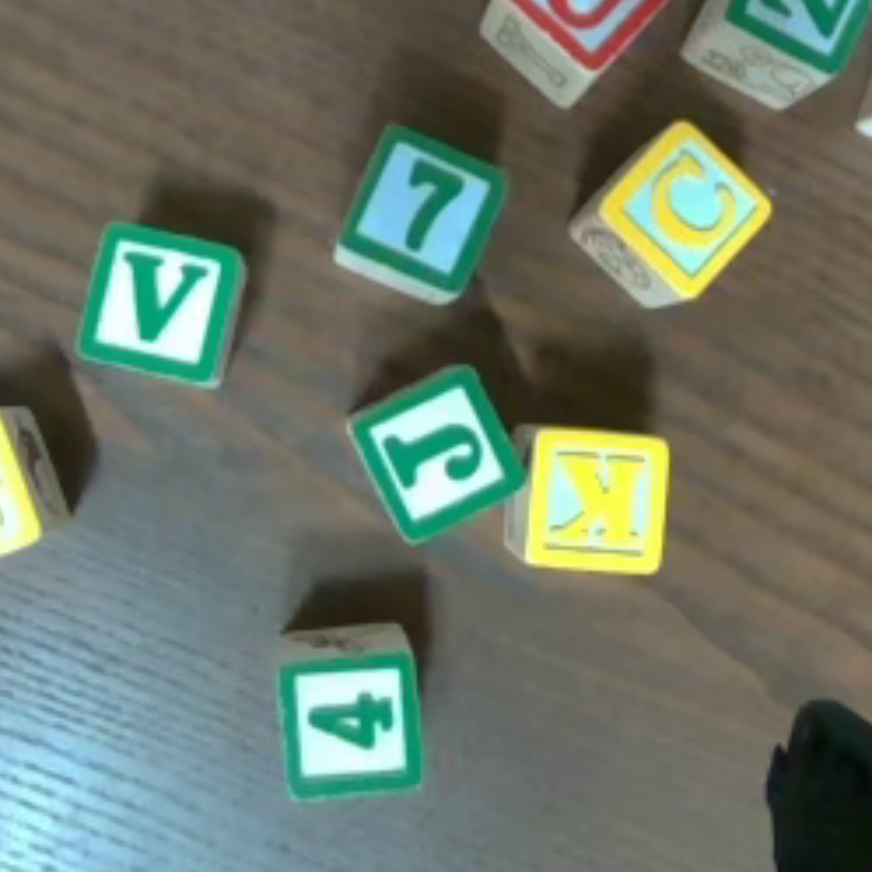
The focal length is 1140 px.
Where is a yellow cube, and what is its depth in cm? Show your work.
Pixel: (586, 516)
Edges: (515, 493), (662, 507)
Apparent span = √((662 - 515)² + (507 - 493)²) = 148 px
True span ≈ 3.2 cm
Depth = focal length · true span / apparent span = 1140 · 3.2 / 148 = 24.6 cm
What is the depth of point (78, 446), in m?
0.274
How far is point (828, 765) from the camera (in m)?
0.083
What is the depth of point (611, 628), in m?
0.280
